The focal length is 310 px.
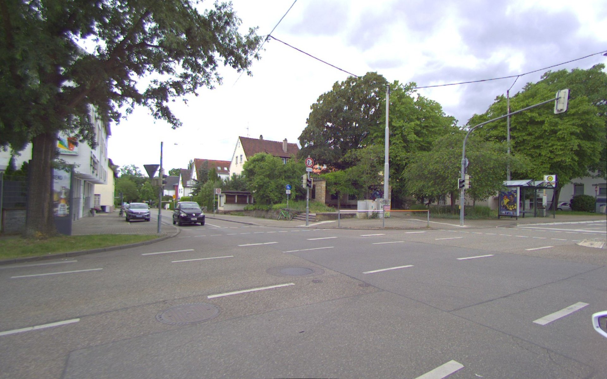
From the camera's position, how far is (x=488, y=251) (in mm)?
8663

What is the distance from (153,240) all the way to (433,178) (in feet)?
65.6

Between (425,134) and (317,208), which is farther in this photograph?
(425,134)

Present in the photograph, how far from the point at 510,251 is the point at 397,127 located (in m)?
27.3

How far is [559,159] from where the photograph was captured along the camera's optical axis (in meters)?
29.2

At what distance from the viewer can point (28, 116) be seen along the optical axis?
8400 mm

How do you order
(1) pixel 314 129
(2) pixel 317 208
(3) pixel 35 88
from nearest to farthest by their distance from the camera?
(3) pixel 35 88 < (2) pixel 317 208 < (1) pixel 314 129

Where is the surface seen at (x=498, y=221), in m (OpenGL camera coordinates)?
(11.73, -1.76, -19.01)

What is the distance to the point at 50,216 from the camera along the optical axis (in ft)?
30.8

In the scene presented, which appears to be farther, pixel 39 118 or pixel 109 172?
pixel 109 172

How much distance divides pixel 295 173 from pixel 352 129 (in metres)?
9.59

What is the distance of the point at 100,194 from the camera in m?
52.5

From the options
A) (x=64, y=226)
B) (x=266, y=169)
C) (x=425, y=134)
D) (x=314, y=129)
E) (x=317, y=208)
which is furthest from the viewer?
(x=425, y=134)

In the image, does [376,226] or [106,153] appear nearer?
[376,226]

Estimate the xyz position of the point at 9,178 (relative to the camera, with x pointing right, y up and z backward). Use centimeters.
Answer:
(-1174, 50, -1235)

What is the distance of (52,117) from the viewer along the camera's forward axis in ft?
28.7

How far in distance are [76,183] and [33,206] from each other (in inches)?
861

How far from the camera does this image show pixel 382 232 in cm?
1399

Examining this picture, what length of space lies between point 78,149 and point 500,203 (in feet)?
94.9

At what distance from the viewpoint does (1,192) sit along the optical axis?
1200cm

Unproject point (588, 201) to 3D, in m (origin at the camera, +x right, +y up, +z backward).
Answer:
(30.71, -1.00, -33.87)

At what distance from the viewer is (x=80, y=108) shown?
12.2 metres

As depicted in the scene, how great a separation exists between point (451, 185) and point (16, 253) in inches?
874
